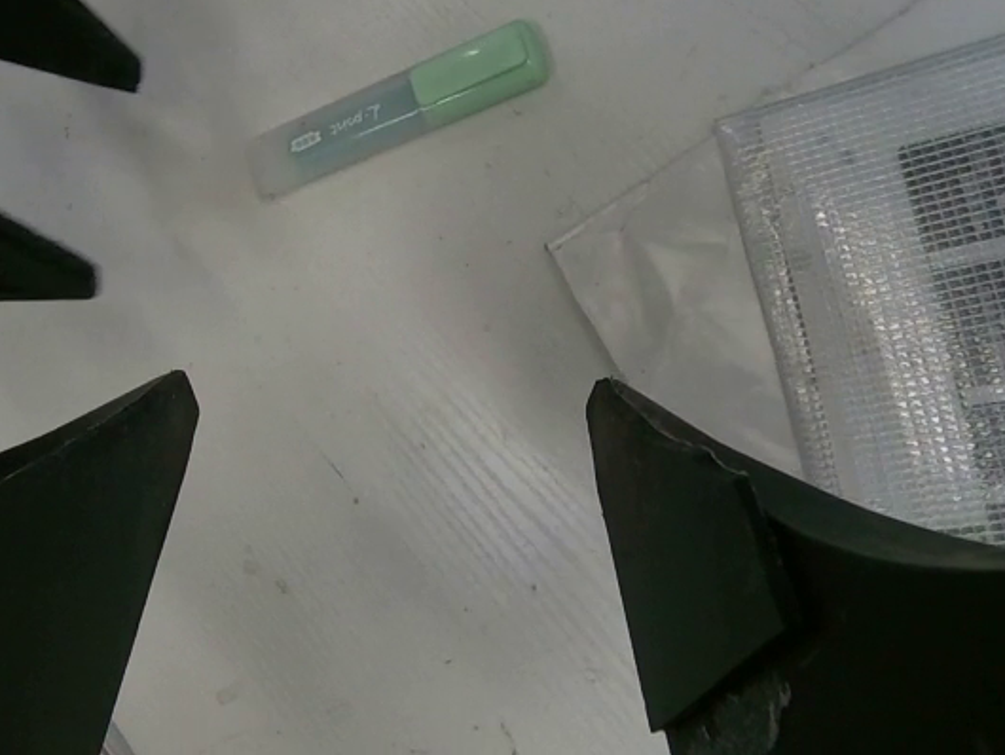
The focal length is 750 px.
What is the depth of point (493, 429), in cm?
26.5
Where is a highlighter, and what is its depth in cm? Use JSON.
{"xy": [402, 103], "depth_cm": 26.4}
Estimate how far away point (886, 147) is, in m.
0.224
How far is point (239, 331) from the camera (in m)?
0.301
